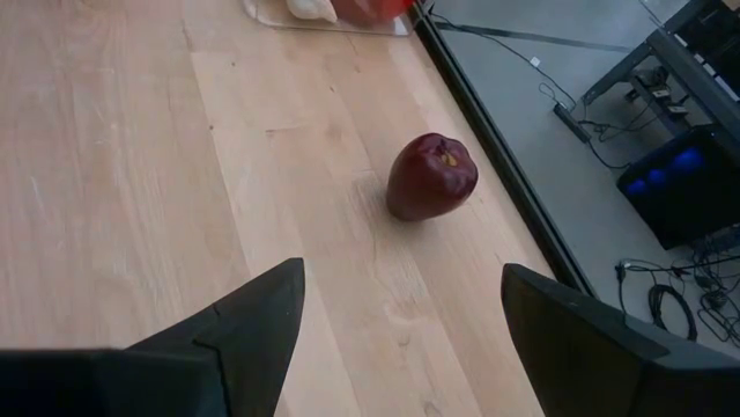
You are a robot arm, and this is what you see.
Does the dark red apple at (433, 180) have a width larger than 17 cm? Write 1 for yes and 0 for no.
0
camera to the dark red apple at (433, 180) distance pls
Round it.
30 cm.
